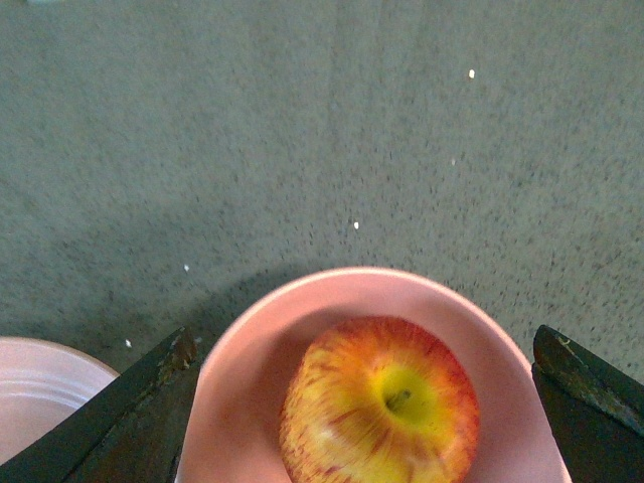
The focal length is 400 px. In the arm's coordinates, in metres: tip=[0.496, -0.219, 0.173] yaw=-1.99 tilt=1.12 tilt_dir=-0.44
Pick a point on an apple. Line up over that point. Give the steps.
Apple: at (380, 407)
Spot straight below the gripper: (339, 380)
Gap right in the image ≈ 0.014 m
Gap up in the image ≈ -0.008 m
Image right, in the arm's axes = (cos(yaw), sin(yaw)) = (cos(-1.99), sin(-1.99)) = (-0.407, -0.913)
Image up, in the arm's axes = (-sin(yaw), cos(yaw)) = (0.913, -0.407)
Move = gap right × image right + gap up × image up = 0.014 × (-0.407, -0.913) + (-0.008) × (0.913, -0.407) = (-0.013, -0.010) m
Target = tip + move = (0.496, -0.219) + (-0.013, -0.010) = (0.483, -0.229) m
Length of the move = √((-0.013)² + (-0.010)²) = 0.016 m
Lined up to begin with (within 0.02 m)? 0.016 < 0.02, so yes
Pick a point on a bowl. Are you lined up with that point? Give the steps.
Bowl: at (47, 377)
Spot straight below the gripper: (339, 380)
Gap right in the image ≈ -0.124 m
Gap up in the image ≈ 0.010 m
Image right, in the arm's axes = (cos(yaw), sin(yaw)) = (cos(-1.99), sin(-1.99)) = (-0.407, -0.913)
Image up, in the arm's axes = (-sin(yaw), cos(yaw)) = (0.913, -0.407)
Move = gap right × image right + gap up × image up = -0.124 × (-0.407, -0.913) + 0.010 × (0.913, -0.407) = (0.060, 0.109) m
Target = tip + move = (0.496, -0.219) + (0.060, 0.109) = (0.556, -0.110) m
Length of the move = √(0.060² + 0.109²) = 0.124 m
Lined up (within 0.02 m)? 0.124 ≥ 0.02, so no
